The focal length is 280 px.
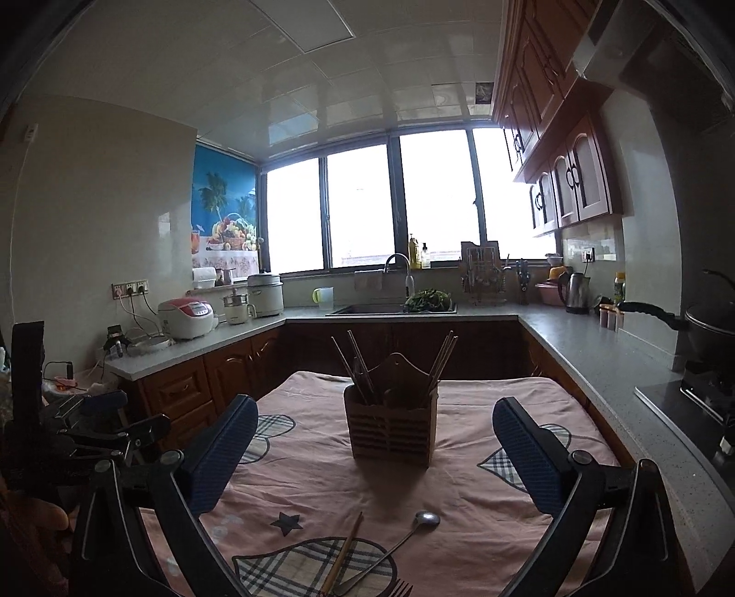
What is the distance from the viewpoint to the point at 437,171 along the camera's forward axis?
6.764 ft

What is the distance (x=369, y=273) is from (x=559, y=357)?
159.6cm

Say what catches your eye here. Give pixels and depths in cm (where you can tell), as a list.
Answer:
- chopstick [342, 556]: 24.7 cm
- metal spoon [395, 547]: 25.8 cm
- fork [400, 589]

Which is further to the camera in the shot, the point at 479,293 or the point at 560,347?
the point at 479,293

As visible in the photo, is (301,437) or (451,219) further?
(451,219)

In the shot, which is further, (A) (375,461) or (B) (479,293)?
(B) (479,293)

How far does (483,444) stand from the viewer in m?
0.46

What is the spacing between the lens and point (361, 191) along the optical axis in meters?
2.27

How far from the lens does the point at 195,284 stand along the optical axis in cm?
164.6

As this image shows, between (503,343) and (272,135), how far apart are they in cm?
232.9

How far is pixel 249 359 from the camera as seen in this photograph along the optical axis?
144.5 cm

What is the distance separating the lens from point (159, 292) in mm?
1350

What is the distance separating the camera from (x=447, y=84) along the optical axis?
132.2cm

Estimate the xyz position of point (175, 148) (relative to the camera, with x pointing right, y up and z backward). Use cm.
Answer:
(-133.6, 112.4, -130.7)

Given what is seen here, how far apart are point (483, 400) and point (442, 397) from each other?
105mm

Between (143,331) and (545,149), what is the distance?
2395 mm

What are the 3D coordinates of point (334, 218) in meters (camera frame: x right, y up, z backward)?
(-0.343, 0.851, -2.378)

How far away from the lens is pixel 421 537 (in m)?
0.27
